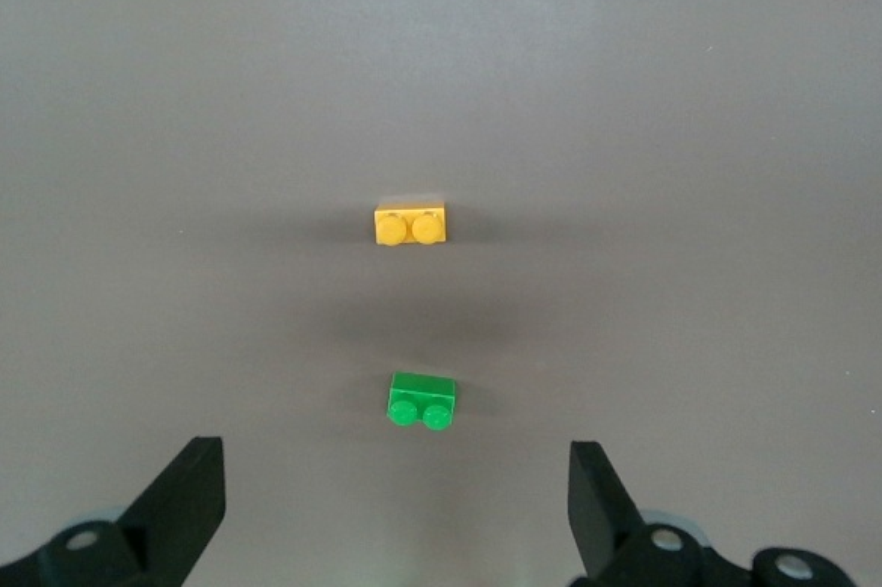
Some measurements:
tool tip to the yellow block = 14.2 in
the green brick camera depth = 21.8 in
